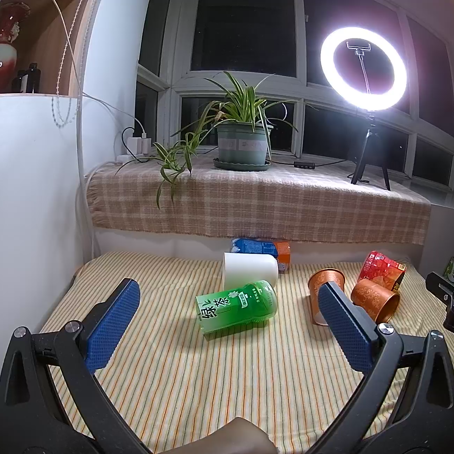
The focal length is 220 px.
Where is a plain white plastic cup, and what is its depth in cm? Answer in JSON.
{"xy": [240, 268], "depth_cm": 35.7}
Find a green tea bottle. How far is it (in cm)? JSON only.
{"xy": [250, 303], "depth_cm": 28.9}
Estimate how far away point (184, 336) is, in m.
0.292
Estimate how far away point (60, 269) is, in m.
0.363
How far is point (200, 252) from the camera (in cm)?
46.7
